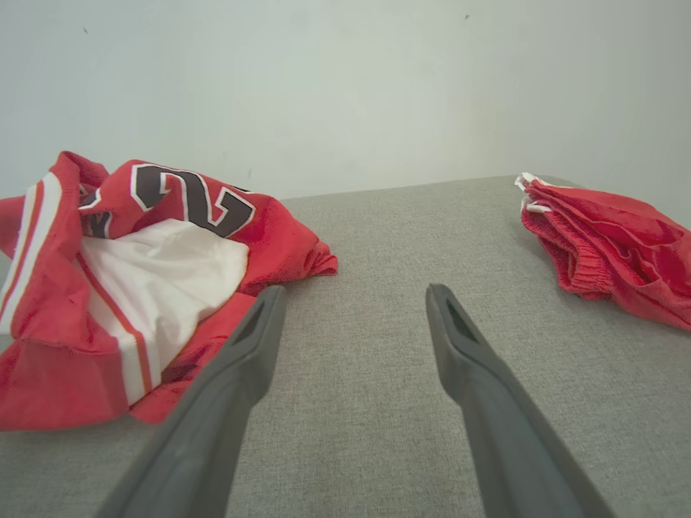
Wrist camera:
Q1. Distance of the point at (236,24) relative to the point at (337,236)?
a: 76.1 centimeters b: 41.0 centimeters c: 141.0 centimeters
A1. b: 41.0 centimeters

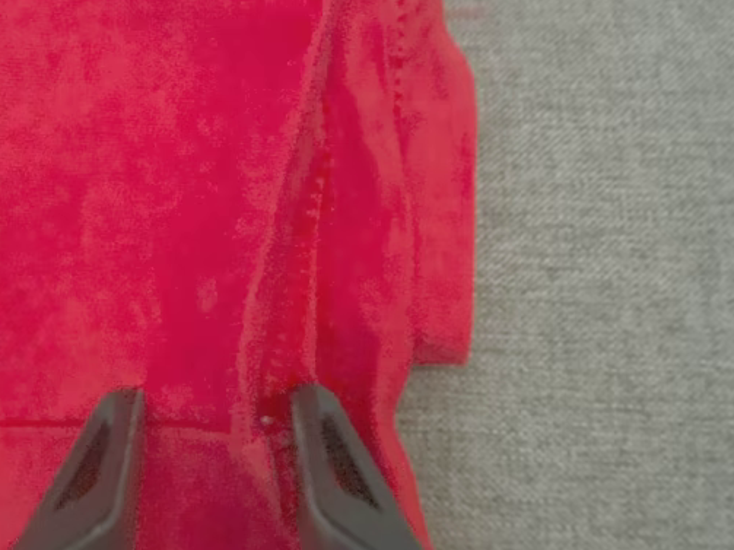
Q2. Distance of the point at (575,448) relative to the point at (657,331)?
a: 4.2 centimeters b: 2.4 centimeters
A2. b: 2.4 centimeters

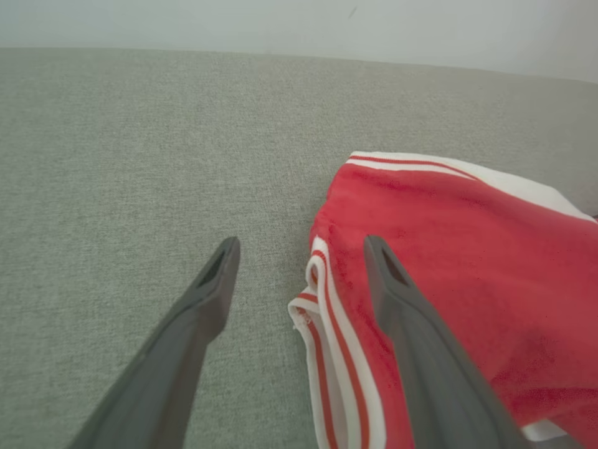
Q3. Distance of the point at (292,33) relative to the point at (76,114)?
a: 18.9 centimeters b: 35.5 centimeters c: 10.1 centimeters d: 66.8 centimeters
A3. b: 35.5 centimeters

